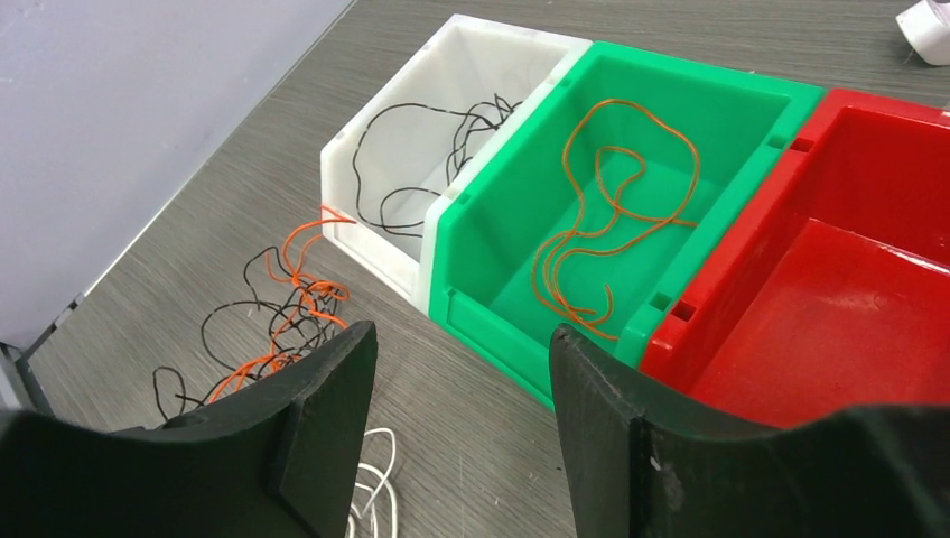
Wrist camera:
[request] Estimate the distance from the fingertips to the white plastic bin at column 486, row 58. I need it in millimeters. Number only.
[reply] 257
[request] how much further does the gripper need to advance to be level with the green plastic bin at column 741, row 112
I need it in millimeters. Number only.
[reply] 129
[request] Quick one: is the green plastic bin at column 741, row 112 leftward of the tool tip?
[reply] No.
